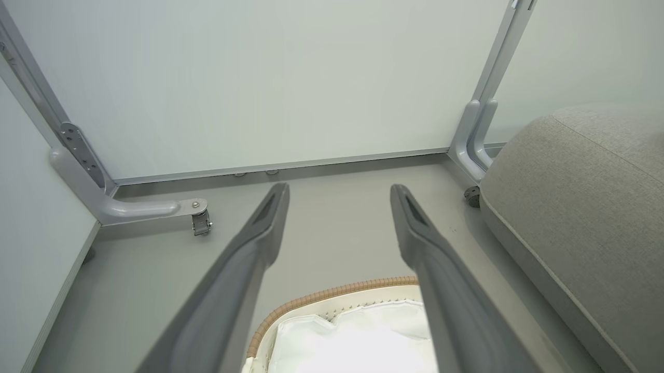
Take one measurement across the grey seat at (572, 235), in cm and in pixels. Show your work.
Physical size ~ 40.3 cm
Edge pixels: (572, 108), (572, 330)
Size in the image = 330 - 108 = 222 px
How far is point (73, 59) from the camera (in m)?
0.424
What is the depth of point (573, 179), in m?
0.394
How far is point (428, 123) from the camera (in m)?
0.718
